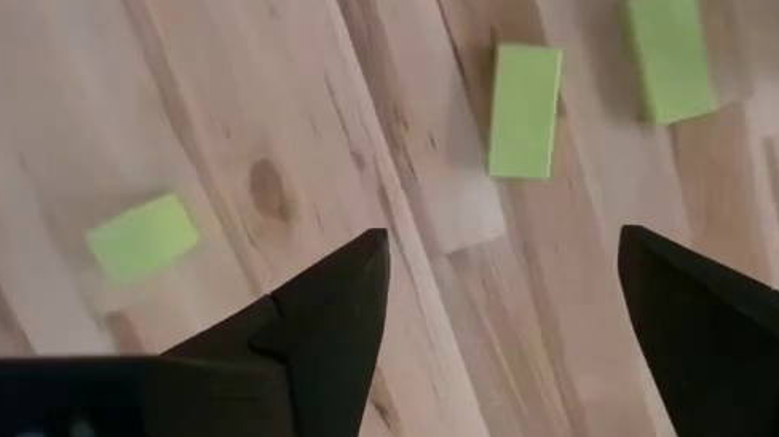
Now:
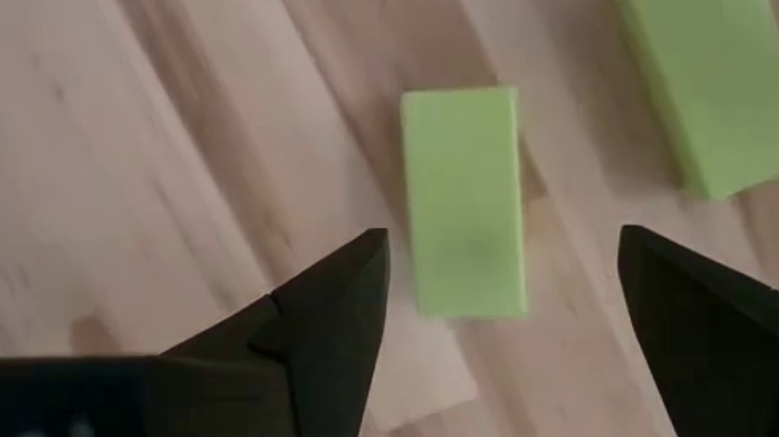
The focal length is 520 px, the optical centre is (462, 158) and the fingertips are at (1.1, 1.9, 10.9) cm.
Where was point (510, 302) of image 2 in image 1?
[541, 169]
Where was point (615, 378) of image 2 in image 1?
[589, 232]
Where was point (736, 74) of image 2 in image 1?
[679, 60]
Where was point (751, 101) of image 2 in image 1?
[684, 74]
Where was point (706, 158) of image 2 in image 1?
[657, 101]
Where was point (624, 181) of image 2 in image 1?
[611, 112]
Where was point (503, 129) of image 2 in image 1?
[553, 74]
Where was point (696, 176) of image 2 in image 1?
[651, 110]
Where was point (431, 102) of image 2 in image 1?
[514, 54]
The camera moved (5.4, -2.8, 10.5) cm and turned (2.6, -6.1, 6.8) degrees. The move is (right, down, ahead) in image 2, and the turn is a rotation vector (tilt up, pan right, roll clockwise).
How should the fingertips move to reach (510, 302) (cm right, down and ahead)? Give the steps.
Match in image 1: (541, 169)
Lens distortion: small
Without the rotation = (541, 169) rotated by (-2.6, 6.1, -6.8) degrees = (601, 180)
Parallax in y = 180 - 302 = -122 px
Pixels from centre = 180 - 158 = 22 px
Depth = (focal length * move down - pixels from centre * move ahead) / parallax = (520 * (-2.8) - 22 * 10.5) / (-122) = (-1456 - 231) / (-122) = -1687 / (-122) = 13.8 cm
Right of the camera = (x - centre x) * depth / focal length = (510 - 462) * 13.8 / 520 = 1.3 cm
Down from the camera = (y - centre y) * depth / focal length = (302 - 158) * 13.8 / 520 = 3.8 cm
Offset = (right, down, depth) - fingertips = (1.3, 3.8, 13.8) - (1.1, 1.9, 10.9) = (0.2, 1.9, 2.9) cm
Is that point where the fingertips would close? no
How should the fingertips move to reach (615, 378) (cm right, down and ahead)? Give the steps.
Match in image 1: (589, 232)
Lens distortion: small
Without the rotation = (589, 232) rotated by (-2.6, 6.1, -6.8) degrees = (660, 240)
Parallax in y = 240 - 378 = -138 px
Pixels from centre = 240 - 158 = 82 px
Depth = (focal length * move down - pixels from centre * move ahead) / parallax = (520 * (-2.8) - 82 * 10.5) / (-138) = (-1456 - 861) / (-138) = -2317 / (-138) = 16.8 cm
Right of the camera = (x - centre x) * depth / focal length = (615 - 462) * 16.8 / 520 = 4.9 cm
Down from the camera = (y - centre y) * depth / focal length = (378 - 158) * 16.8 / 520 = 7.1 cm
Offset = (right, down, depth) - fingertips = (4.9, 7.1, 16.8) - (1.1, 1.9, 10.9) = (3.8, 5.2, 5.9) cm
Is that point where the fingertips would close? no
